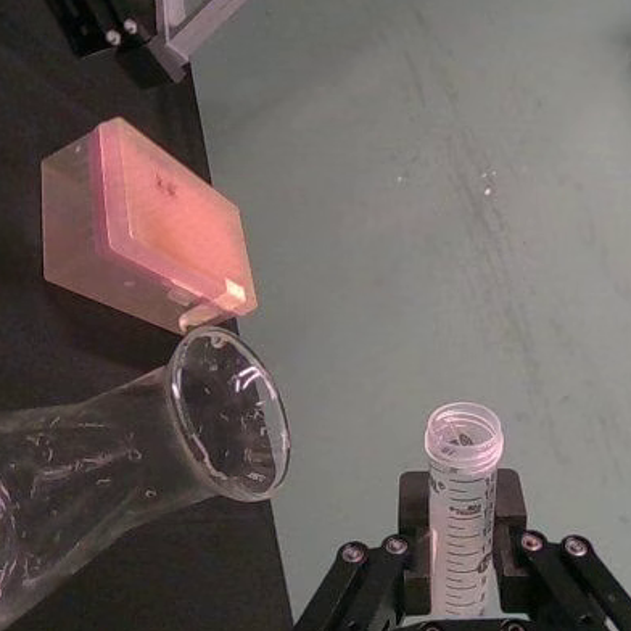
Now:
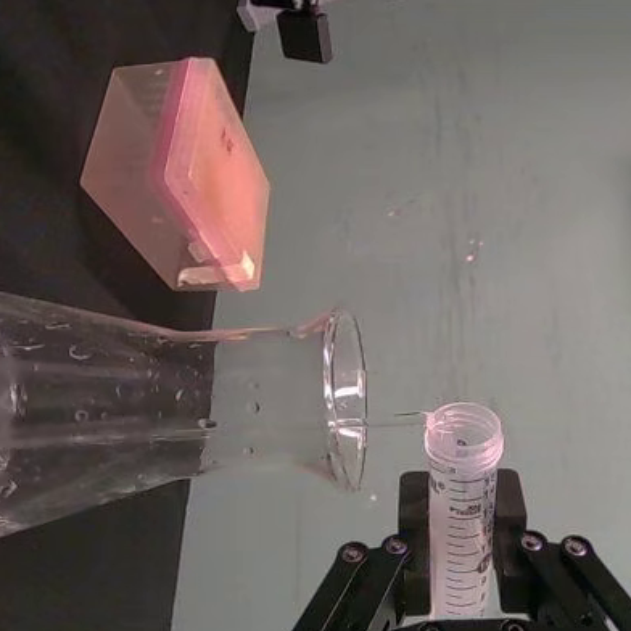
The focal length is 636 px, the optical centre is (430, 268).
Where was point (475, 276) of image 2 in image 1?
[498, 206]
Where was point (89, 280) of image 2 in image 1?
[89, 360]
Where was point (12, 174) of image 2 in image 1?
out of view
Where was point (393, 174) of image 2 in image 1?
[388, 139]
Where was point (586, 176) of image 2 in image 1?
[574, 66]
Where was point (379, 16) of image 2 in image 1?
out of view
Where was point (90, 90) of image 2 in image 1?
[24, 190]
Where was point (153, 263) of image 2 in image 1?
[153, 320]
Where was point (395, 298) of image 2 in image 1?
[430, 256]
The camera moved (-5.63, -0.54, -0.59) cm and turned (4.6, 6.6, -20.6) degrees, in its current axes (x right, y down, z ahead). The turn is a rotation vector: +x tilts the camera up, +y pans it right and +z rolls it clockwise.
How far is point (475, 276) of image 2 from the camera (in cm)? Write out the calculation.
In image 1: (498, 206)
Lens distortion: small
Without the rotation = (498, 206) rotated by (-4.6, -6.6, 20.6) degrees = (434, 271)
Parallax in x = 434 - 475 = -41 px
Pixels from centre = 434 - 430 = 4 px
Depth = (focal length * move right - pixels from centre * move ahead) / parallax = (636 * (-5.63) - 4 * (-0.59)) / (-41) = (-3580.68 - (-2.36)) / (-41) = -3578.32 / (-41) = 87.3 cm
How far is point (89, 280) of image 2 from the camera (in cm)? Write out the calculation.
In image 1: (89, 360)
Lens distortion: small
Without the rotation = (89, 360) rotated by (-4.6, -6.6, 20.6) degrees = (-35, 270)
Parallax in x = -35 - 89 = -124 px
Pixels from centre = -35 - 430 = -465 px
Depth = (focal length * move right - pixels from centre * move ahead) / parallax = (636 * (-5.63) - (-465) * (-0.59)) / (-124) = (-3580.68 - 274.35) / (-124) = -3855.03 / (-124) = 31.1 cm
